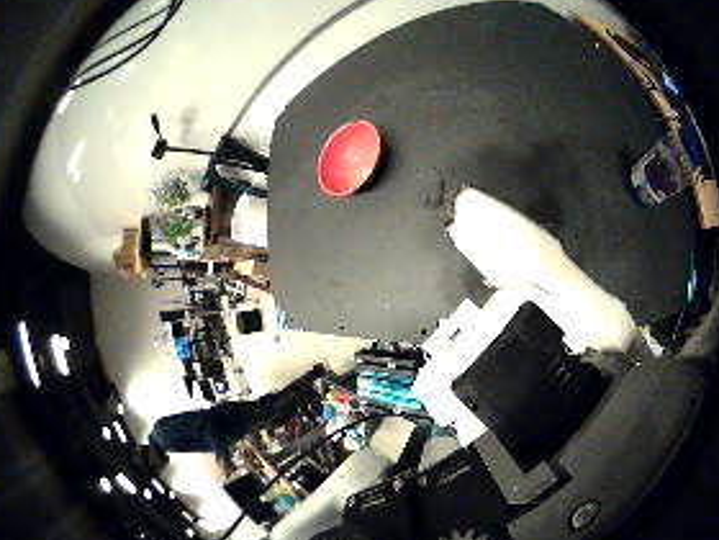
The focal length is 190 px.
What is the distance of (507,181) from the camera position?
24.0cm

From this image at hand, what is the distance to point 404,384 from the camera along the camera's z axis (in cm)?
46.8

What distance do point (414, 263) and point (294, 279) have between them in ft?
1.238

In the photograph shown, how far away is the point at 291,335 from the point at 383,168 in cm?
235.9

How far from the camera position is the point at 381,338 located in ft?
1.283

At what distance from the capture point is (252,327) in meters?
2.678

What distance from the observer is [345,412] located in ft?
4.064

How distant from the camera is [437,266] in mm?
318

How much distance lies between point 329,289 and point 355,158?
31.9 centimetres

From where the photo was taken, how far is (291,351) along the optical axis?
91.71 inches

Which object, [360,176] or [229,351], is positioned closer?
[360,176]

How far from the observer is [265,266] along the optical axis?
1768 mm

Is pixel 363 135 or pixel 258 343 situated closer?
pixel 363 135

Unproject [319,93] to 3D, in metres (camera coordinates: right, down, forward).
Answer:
(-0.149, -0.614, 0.528)

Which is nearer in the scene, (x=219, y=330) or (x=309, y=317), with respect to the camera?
(x=309, y=317)

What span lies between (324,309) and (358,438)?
1.410 metres

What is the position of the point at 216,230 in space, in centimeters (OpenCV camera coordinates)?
(-95.4, -26.0, 112.7)

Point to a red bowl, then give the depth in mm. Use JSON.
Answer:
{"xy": [347, 160], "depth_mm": 426}
